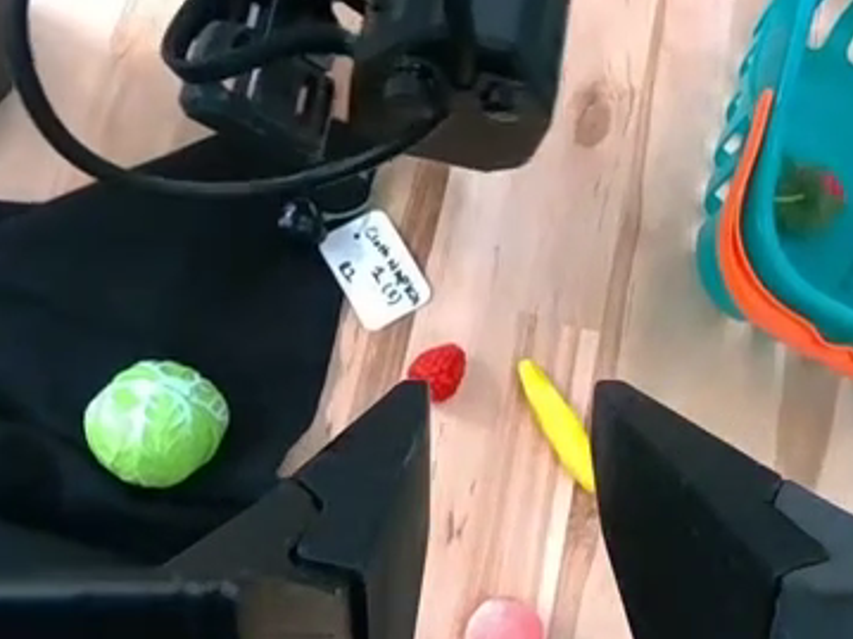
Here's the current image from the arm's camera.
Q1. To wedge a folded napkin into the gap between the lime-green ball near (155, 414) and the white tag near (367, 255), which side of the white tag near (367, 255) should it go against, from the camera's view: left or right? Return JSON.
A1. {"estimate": "left"}

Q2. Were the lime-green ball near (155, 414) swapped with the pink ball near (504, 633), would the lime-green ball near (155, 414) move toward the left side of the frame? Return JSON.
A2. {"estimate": "no"}

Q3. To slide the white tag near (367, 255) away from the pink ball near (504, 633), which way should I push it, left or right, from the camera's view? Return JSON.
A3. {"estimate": "left"}

